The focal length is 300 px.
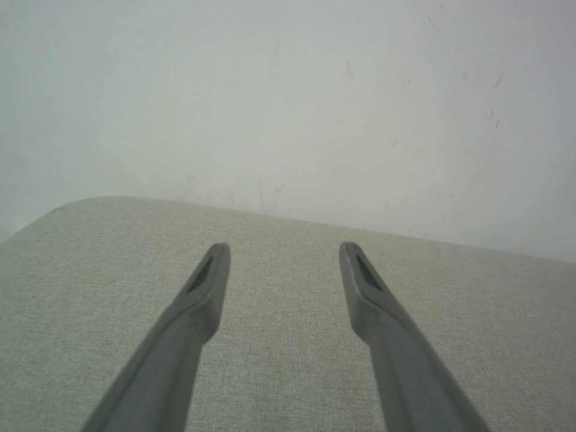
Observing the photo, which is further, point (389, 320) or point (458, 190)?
point (458, 190)

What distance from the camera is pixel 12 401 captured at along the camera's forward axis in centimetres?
18.6

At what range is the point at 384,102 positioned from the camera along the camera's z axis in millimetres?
517

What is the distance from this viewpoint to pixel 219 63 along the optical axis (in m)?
0.490

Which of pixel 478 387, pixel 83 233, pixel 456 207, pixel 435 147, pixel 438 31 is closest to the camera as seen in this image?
pixel 478 387

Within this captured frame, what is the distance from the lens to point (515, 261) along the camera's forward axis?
459mm

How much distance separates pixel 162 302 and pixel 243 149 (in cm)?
35.7

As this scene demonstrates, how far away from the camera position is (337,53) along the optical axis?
480 millimetres

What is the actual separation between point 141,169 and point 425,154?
54.8 centimetres

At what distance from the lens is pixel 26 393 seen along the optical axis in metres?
0.191

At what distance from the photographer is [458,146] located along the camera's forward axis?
554 millimetres

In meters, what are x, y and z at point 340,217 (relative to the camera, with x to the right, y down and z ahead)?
(0.111, 0.004, 0.632)

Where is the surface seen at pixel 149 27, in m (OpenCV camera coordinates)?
(-0.222, -0.300, 0.465)

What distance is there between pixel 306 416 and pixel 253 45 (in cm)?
50.1

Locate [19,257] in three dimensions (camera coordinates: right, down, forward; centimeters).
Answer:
(-28.1, 4.3, 30.9)

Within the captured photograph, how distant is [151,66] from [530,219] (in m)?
0.820

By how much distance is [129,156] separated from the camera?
0.570 meters

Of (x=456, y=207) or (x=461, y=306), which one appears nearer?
(x=461, y=306)

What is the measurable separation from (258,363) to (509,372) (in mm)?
215

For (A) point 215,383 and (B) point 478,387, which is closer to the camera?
(A) point 215,383

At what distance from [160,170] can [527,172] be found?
0.734 m

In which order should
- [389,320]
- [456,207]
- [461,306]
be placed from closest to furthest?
[389,320], [461,306], [456,207]

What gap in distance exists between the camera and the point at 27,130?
0.545 metres
